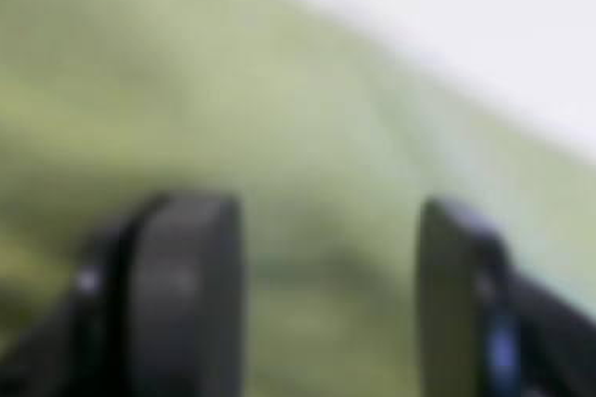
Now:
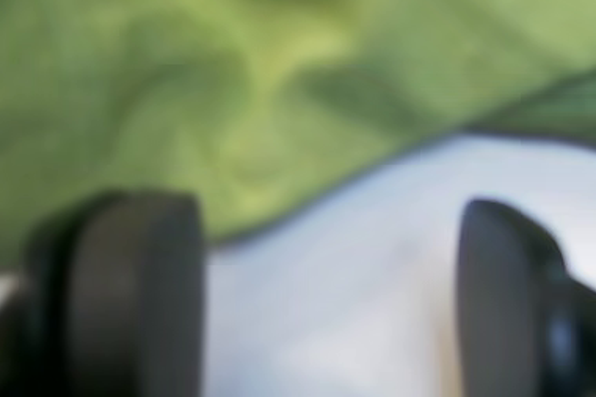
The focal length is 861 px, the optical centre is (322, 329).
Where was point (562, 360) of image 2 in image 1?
on the gripper
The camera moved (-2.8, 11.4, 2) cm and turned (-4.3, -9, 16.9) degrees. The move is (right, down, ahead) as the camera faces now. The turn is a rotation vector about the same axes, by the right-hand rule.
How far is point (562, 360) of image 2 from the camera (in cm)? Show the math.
In image 1: it moves with the camera, so can't triangulate
Depth by eye ≈ 7.8 cm
